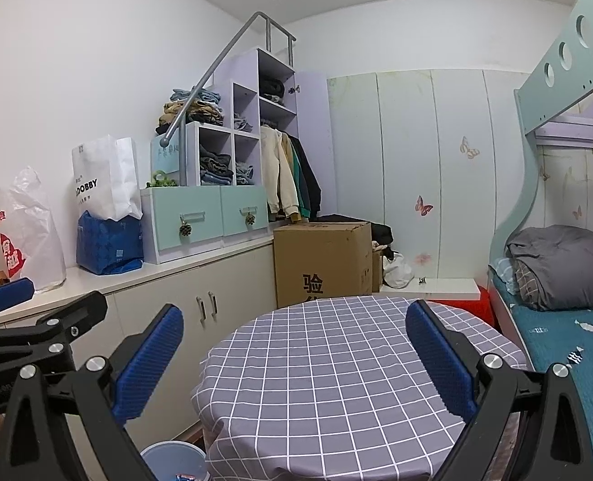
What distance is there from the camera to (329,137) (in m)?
1.870

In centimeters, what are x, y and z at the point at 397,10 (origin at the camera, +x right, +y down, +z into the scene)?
(79.7, -176.4, 150.5)

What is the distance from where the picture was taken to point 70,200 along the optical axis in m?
0.910

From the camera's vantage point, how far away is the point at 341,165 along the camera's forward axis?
1936 mm

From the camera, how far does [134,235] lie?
0.929 m

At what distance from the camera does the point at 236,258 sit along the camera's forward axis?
1235mm

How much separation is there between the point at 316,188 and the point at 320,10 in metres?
1.588

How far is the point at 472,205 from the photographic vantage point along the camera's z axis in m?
1.572

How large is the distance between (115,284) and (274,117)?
1.615 metres

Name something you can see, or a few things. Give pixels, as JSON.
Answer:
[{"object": "bunk bed", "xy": [588, 330]}]

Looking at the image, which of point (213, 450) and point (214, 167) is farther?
point (214, 167)

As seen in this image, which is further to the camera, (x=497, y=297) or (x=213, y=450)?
(x=497, y=297)

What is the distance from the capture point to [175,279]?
0.928 m

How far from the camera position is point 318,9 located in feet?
5.736

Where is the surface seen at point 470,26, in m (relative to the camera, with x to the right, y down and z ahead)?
(1.296, -1.546, 1.283)

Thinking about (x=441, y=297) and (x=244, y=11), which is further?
(x=244, y=11)

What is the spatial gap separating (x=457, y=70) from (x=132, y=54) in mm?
2047

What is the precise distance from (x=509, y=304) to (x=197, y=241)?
153.9 cm
